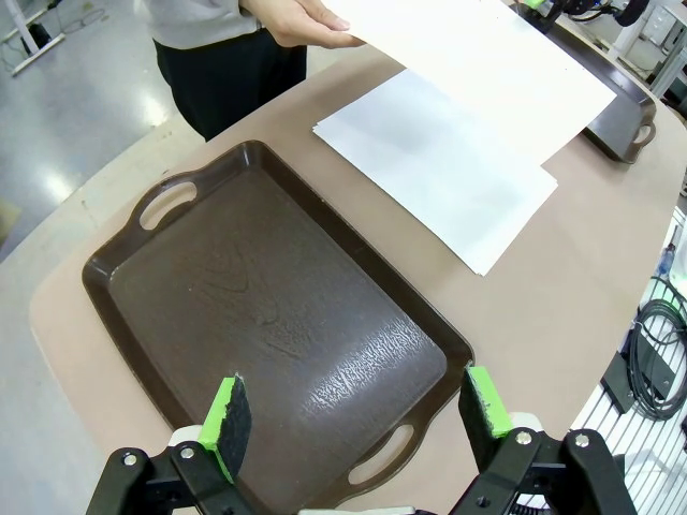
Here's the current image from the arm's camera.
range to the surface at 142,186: 147 cm
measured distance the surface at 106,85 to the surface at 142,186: 82 cm
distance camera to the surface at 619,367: 54 cm
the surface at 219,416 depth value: 11 cm
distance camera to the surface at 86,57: 180 cm
